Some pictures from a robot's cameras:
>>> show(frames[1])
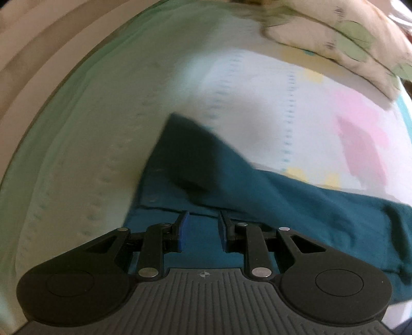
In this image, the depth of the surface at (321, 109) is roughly 14.5 inches.
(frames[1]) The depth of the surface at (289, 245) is 3.0 inches.
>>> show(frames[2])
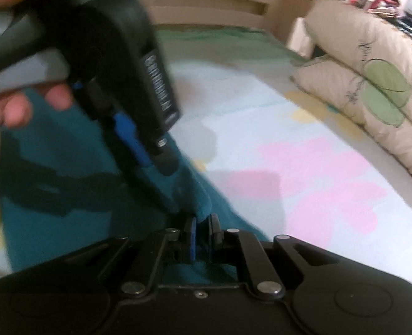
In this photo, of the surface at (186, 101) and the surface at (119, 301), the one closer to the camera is the surface at (119, 301).
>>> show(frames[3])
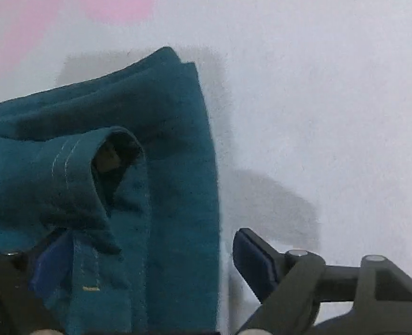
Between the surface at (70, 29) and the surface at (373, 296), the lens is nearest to the surface at (373, 296).
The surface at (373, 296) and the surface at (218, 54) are 6.7 inches apart.
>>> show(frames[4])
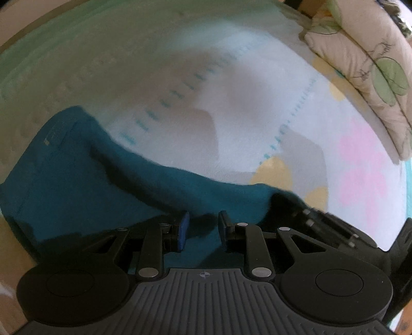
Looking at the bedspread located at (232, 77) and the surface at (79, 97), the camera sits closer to the surface at (79, 97).
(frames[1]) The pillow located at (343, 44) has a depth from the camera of 14.9 inches.
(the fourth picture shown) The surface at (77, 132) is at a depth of 5.8 inches.
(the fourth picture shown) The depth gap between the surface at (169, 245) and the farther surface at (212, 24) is 9.5 inches.
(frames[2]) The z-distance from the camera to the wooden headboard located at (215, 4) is 30.1 inches.
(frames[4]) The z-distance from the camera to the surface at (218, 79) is 10.9 inches.
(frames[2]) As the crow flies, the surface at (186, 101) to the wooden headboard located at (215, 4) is 24.4 inches.
